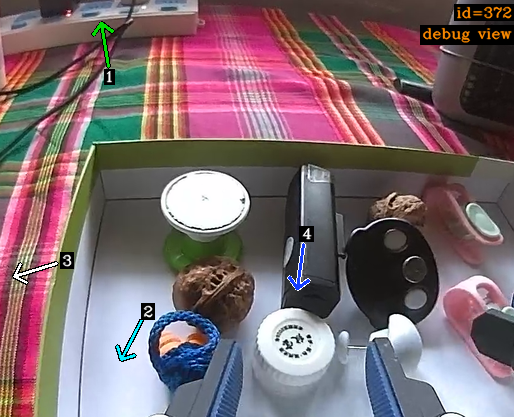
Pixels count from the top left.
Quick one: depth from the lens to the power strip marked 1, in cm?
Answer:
33 centimeters
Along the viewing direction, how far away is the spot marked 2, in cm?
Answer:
13 centimeters
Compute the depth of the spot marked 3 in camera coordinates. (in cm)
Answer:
15 centimeters
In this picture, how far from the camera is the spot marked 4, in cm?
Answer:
13 centimeters
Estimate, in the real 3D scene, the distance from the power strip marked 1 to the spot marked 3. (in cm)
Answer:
28 centimeters
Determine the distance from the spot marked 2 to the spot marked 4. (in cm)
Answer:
7 centimeters
